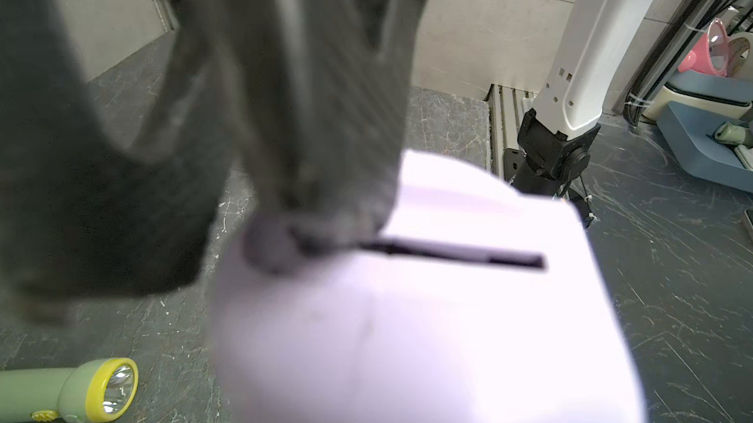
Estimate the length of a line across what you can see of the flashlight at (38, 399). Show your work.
True size ≈ 4.2 cm
Edges: (37, 368), (40, 421)
Apparent size = sqrt((40 - 37)^2 + (421 - 368)^2) = 53 px
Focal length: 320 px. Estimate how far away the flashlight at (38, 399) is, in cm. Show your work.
Depth = focal length * true size / apparent size = 320 * 4.2 / 53 = 25.4 cm
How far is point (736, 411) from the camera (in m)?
0.347
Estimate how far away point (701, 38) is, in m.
0.602
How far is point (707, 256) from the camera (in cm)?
48.1
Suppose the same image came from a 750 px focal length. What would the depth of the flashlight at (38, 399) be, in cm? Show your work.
Depth = focal length * true size / apparent size = 750 * 4.2 / 53 = 59.4 cm
